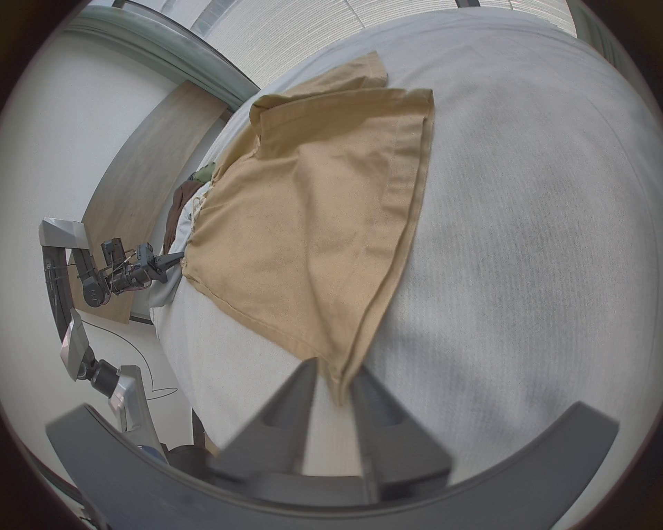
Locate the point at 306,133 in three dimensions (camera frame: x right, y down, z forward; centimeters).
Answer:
(-2.8, -15.3, 17.6)

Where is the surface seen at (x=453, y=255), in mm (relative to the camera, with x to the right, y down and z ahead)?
(62, -5, 80)

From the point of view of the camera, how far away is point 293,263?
5.67 inches

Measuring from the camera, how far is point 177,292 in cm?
34.9

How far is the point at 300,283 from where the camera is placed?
134 mm

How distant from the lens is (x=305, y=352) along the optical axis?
11.4 cm

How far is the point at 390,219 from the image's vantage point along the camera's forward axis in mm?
103

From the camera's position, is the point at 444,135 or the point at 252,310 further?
the point at 252,310

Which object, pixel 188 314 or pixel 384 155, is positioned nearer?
pixel 384 155

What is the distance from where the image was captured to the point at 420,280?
0.283 ft

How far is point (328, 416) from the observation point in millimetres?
89

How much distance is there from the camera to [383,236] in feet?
0.334

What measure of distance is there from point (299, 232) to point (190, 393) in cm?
30.9

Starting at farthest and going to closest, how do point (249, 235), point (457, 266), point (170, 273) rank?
point (170, 273) > point (249, 235) > point (457, 266)

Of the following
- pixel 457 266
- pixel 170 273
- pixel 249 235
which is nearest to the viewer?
pixel 457 266

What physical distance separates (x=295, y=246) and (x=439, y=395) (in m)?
0.139

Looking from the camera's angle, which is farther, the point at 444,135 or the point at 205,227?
the point at 205,227

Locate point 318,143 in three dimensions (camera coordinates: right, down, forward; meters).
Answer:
(-0.013, -0.130, 0.167)

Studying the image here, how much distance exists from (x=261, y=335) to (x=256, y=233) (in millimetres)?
108

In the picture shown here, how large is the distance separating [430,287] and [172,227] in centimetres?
64.4

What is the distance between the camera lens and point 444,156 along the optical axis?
0.093 meters

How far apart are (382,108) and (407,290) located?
0.161 metres

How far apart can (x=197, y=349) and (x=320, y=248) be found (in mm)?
247
